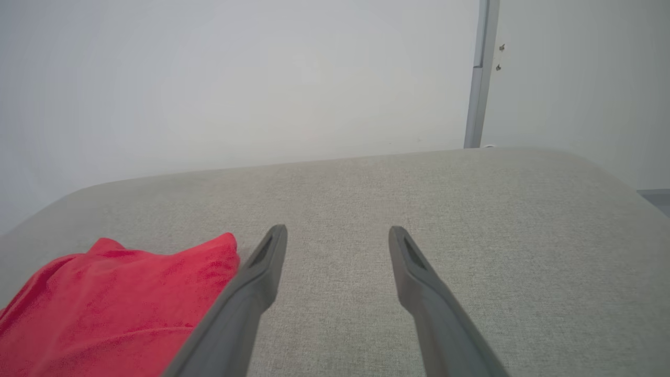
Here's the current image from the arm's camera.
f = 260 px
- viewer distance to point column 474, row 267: 22.5 cm
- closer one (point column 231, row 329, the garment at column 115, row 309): point column 231, row 329
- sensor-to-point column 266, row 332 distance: 20.9 cm
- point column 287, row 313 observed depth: 21.9 cm
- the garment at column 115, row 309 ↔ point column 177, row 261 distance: 5.6 cm
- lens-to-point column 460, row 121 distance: 57.0 cm
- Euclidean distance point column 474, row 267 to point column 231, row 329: 22.1 cm
